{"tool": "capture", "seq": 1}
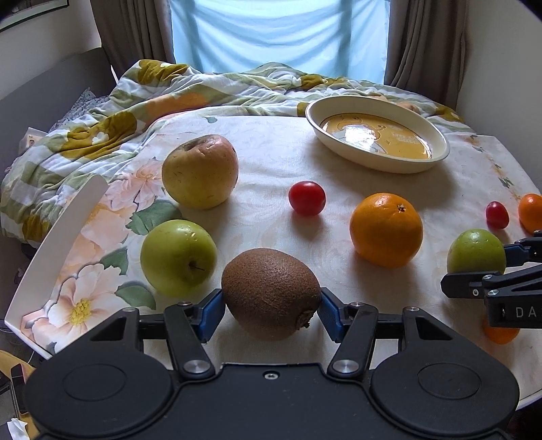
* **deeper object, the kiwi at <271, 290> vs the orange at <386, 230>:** The orange
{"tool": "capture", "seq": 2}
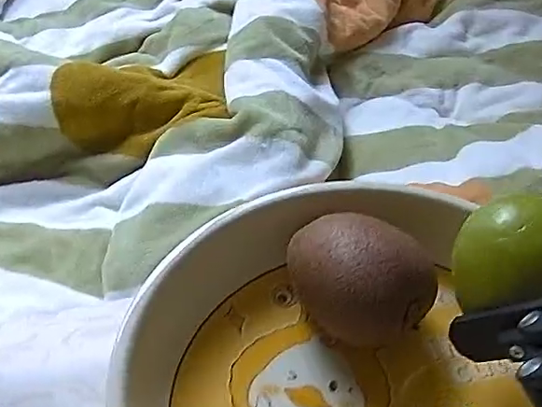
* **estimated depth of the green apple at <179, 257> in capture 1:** 0.148 metres
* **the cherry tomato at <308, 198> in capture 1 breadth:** 0.032 metres
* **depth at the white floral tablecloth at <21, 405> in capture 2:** 0.268 metres
